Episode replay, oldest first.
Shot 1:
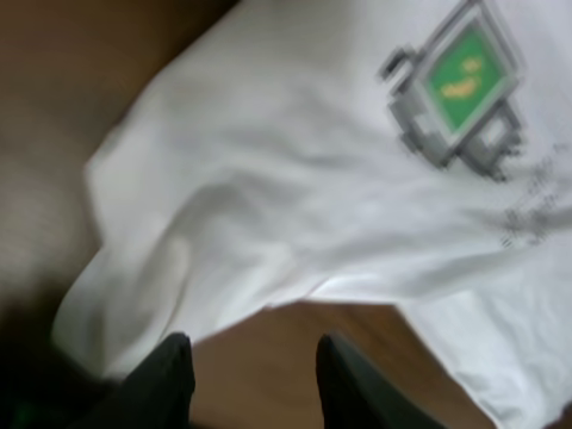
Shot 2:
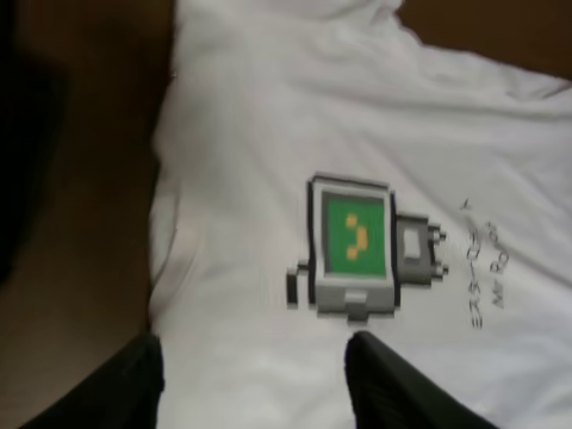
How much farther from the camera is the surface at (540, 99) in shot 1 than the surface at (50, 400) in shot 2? 124mm
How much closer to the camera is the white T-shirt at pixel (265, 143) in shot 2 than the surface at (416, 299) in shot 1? 48mm
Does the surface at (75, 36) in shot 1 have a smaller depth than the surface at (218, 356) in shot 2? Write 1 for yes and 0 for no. 1
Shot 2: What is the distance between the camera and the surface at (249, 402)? 265mm
